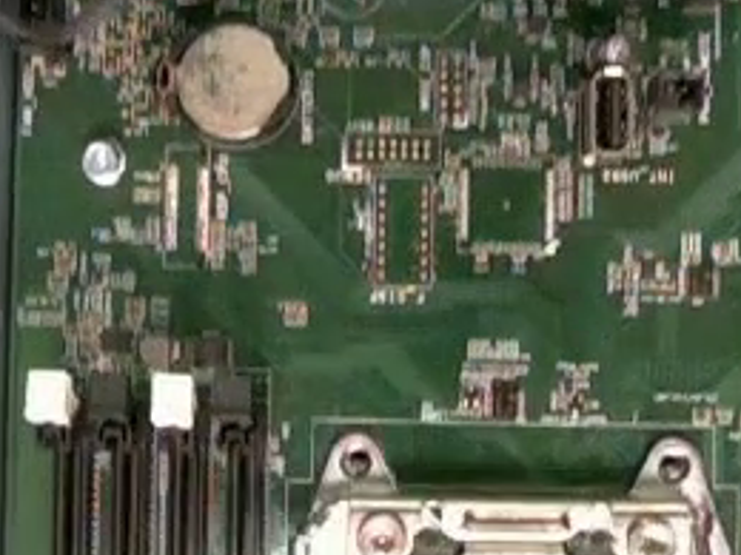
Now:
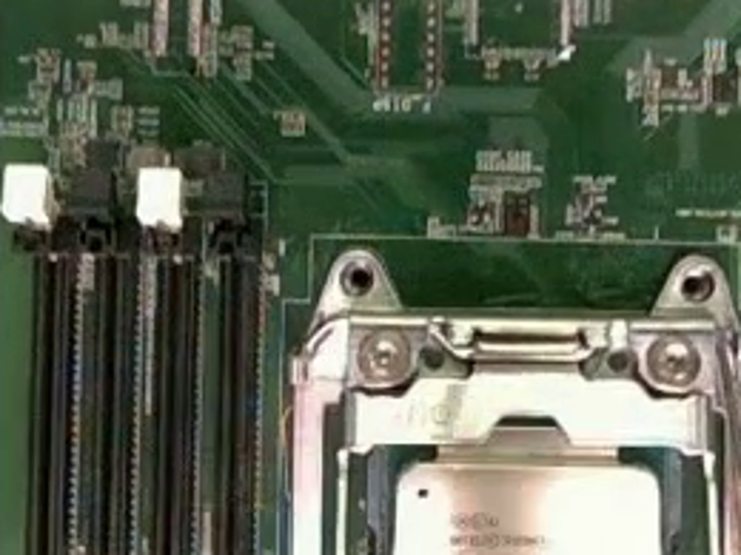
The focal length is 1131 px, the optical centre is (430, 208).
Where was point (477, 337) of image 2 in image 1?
[468, 519]
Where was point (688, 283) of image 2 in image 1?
[665, 463]
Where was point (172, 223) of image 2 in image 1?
[184, 425]
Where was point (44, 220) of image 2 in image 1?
[64, 421]
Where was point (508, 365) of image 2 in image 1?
[497, 547]
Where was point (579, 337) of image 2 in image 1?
[563, 519]
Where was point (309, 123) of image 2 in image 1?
[310, 314]
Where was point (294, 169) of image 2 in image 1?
[297, 357]
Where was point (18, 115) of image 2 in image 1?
[38, 305]
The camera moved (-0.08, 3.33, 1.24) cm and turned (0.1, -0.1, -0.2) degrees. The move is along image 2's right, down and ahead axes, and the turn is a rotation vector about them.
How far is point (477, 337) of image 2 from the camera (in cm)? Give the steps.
Same point in image 1: (468, 519)
Lens distortion: small
Without the rotation = (468, 519) rotated by (-0.1, 0.1, 0.2) degrees = (469, 521)
Disparity in y = 521 - 337 = 184 px
Pixels from centre = 521 - 208 = 313 px
Depth = (focal length * move down - pixels from centre * move ahead) / disparity = (1131 * 3.33 - 313 * 1.24) / 184 = (3766.23 - 388.12) / 184 = 3378.11 / 184 = 18.4 cm
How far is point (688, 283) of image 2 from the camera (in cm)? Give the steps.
Same point in image 1: (665, 463)
Lens distortion: small
Without the rotation = (665, 463) rotated by (-0.1, 0.1, 0.2) degrees = (666, 466)
Disparity in y = 466 - 283 = 183 px
Pixels from centre = 466 - 208 = 258 px
Depth = (focal length * move down - pixels from centre * move ahead) / disparity = (1131 * 3.33 - 258 * 1.24) / 183 = (3766.23 - 319.92) / 183 = 3446.31 / 183 = 18.8 cm
